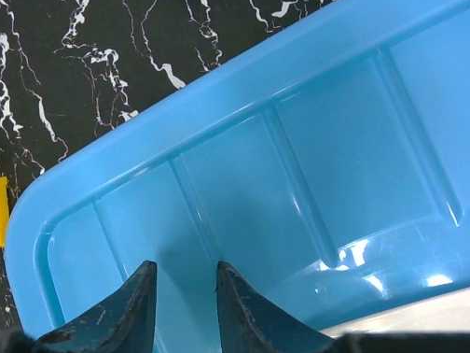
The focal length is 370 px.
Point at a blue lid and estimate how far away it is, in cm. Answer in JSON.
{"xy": [320, 164], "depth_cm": 12.8}
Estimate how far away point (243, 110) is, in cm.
13.1
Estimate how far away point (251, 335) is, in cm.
7.6
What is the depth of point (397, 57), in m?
0.12
